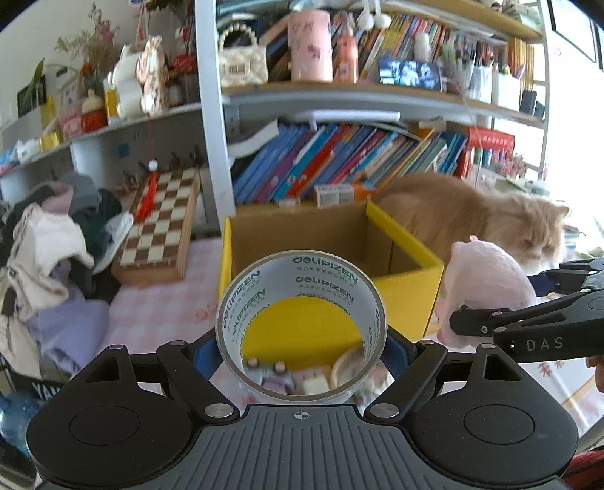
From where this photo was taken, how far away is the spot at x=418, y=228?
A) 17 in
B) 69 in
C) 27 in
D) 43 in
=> A
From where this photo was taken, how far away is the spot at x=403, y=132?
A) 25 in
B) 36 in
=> A
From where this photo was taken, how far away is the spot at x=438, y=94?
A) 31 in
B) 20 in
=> B
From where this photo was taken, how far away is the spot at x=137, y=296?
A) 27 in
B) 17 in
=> B
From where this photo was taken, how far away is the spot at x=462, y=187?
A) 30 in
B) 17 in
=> B
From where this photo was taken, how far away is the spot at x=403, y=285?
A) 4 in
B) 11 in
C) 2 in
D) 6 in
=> B
